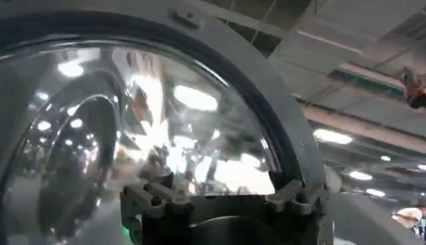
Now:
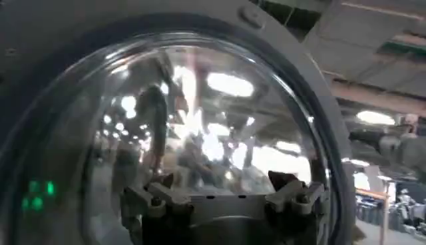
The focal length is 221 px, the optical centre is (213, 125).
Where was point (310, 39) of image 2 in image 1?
[273, 61]
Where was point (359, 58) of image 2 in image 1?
[313, 82]
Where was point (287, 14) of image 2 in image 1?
[253, 35]
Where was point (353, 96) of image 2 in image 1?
[310, 116]
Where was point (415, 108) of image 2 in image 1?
[361, 128]
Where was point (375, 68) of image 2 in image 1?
[327, 91]
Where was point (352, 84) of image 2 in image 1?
[309, 104]
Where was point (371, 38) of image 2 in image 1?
[323, 64]
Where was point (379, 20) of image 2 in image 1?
[328, 50]
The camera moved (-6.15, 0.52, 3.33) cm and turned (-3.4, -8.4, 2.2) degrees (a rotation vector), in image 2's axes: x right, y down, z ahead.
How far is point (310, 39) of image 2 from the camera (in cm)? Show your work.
Same point in image 1: (273, 61)
Lens distortion: small
With the camera's turn undone = (273, 61) rotated by (3.4, 8.4, -2.2) degrees = (308, 40)
Disparity in x = 308 − 310 = -2 px, too small to triangulate
Depth ≈ 421.9 cm
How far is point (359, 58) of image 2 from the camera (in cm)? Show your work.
Same point in image 1: (313, 82)
Lens distortion: small
With the camera's turn undone = (313, 82) rotated by (3.4, 8.4, -2.2) degrees = (355, 59)
Disparity in x = 355 − 359 = -4 px, too small to triangulate
Depth ≈ 428.2 cm
